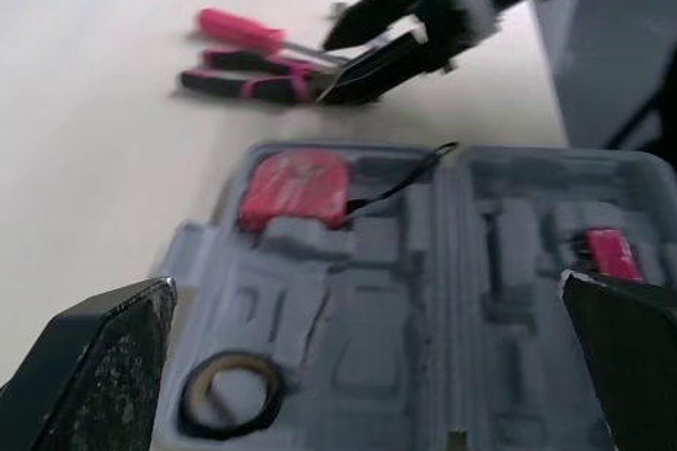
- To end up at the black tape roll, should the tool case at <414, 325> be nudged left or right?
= left
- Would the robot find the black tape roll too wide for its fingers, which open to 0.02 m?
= yep
